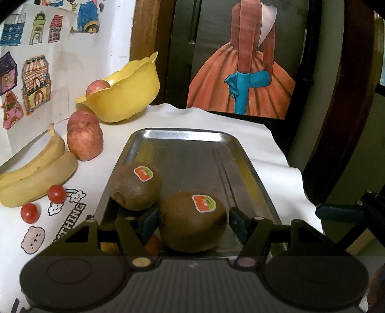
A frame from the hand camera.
From where the picture was taken, the brown kiwi at (192, 221) is about 12.9 cm away.
The image puts the yellow bowl at (122, 96) at a depth of 31.7 cm.
The span of the brown kiwi at (192, 221) from edge to edge is 5.2 cm.
The Euclidean distance from the apple at (97, 87) to the yellow bowl at (122, 96) measures 10.0 cm.
